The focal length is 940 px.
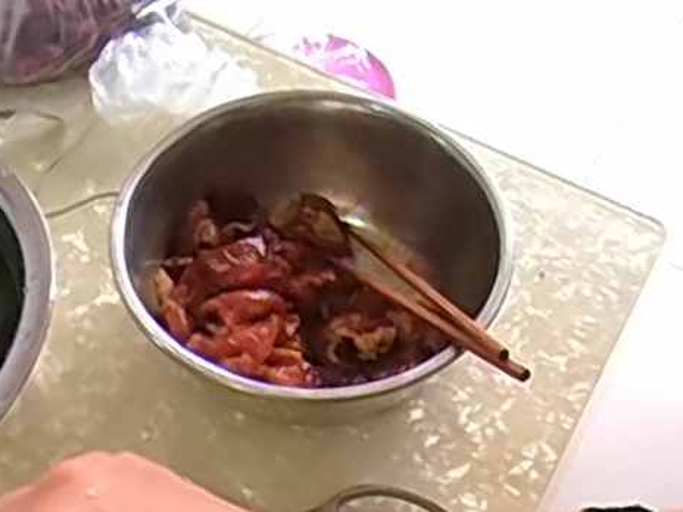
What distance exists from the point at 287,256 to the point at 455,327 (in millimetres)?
157

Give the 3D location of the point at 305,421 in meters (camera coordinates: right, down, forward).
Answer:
(-0.024, 0.110, 0.623)

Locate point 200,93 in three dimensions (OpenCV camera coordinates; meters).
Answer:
(-0.112, -0.130, 0.754)

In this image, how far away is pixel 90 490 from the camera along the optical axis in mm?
246

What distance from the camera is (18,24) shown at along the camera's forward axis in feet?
2.54

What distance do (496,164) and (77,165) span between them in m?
0.34

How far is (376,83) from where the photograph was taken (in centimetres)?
112.8

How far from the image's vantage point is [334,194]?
2.355 feet

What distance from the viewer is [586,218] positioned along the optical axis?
74.8cm

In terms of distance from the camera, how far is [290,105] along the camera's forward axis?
676mm

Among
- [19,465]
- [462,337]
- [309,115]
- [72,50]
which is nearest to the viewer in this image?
[462,337]

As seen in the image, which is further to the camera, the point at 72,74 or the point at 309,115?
the point at 72,74

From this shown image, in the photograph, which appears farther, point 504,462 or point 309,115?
point 309,115

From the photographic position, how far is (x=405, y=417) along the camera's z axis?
630 mm

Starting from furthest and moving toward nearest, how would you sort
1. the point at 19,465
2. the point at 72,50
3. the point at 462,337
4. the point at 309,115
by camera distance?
the point at 72,50 → the point at 309,115 → the point at 19,465 → the point at 462,337

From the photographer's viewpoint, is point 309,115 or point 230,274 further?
point 309,115

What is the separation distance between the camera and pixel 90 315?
2.170 ft

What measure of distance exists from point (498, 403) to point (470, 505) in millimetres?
78

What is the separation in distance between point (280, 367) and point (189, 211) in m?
0.15

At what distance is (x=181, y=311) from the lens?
0.62 m

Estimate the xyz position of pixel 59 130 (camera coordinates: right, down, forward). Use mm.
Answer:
(-231, -103, 778)

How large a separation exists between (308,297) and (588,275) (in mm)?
223

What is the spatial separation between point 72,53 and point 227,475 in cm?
40.0
